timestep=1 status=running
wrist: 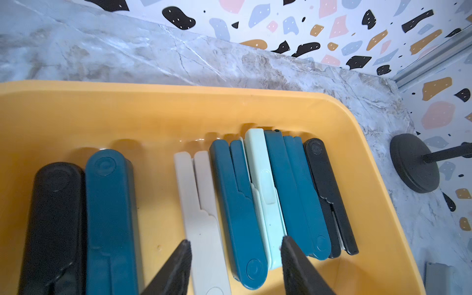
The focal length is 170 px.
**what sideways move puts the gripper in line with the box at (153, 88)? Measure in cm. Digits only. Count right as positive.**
-6.2

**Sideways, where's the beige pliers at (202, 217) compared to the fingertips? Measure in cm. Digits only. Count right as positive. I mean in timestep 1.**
-2.8

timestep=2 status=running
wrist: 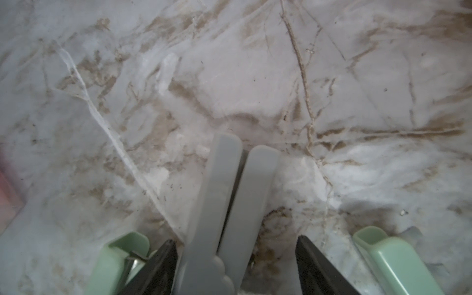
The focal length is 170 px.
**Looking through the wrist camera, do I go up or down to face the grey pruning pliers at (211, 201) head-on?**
up

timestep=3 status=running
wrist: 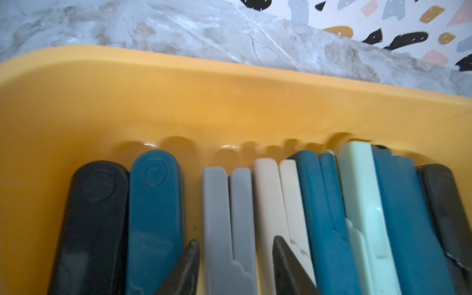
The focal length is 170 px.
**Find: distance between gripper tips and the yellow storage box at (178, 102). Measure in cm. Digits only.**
8.4

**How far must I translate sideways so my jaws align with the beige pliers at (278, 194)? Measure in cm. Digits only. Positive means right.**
+3.1

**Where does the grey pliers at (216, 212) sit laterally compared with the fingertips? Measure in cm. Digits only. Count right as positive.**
-1.0

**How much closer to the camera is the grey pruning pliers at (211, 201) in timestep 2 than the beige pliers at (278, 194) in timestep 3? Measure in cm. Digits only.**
2.9

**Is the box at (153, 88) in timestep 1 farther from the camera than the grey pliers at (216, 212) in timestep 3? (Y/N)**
Y

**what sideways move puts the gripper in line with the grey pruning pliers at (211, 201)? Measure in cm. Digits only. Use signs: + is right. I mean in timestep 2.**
-1.1

